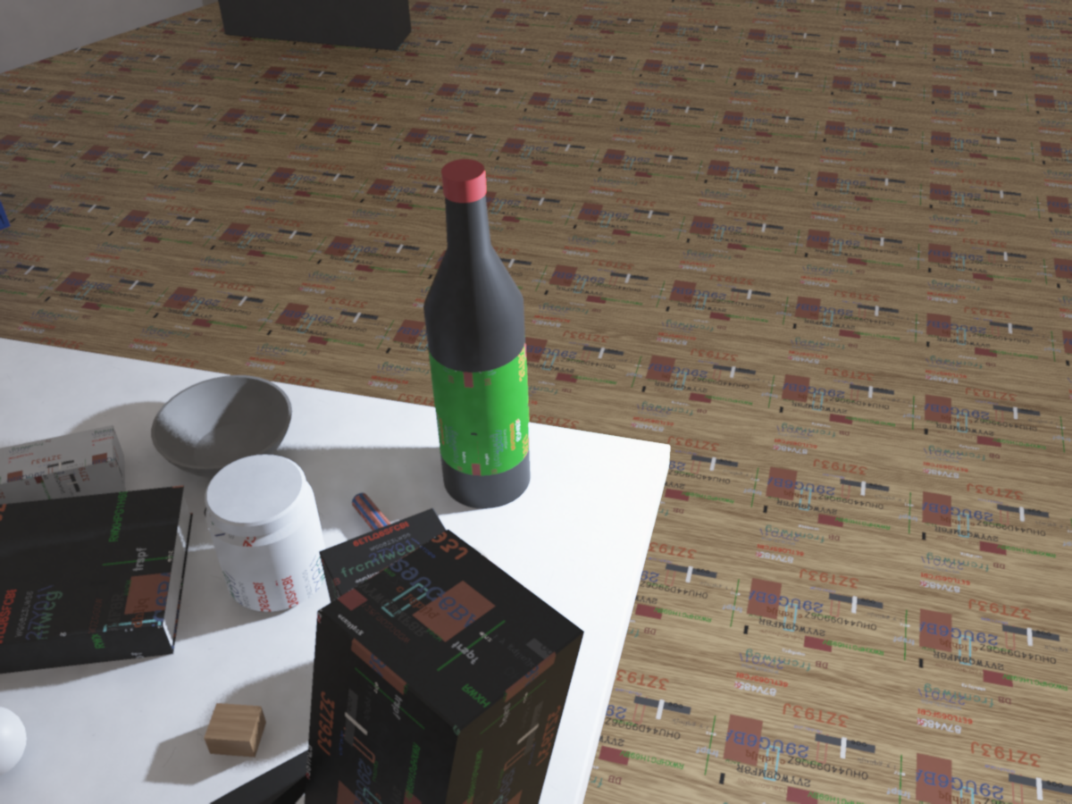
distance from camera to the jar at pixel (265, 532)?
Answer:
83.3 cm.
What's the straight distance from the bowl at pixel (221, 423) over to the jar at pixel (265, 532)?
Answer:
24.5 cm.
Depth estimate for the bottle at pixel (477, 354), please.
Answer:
85.7 cm.
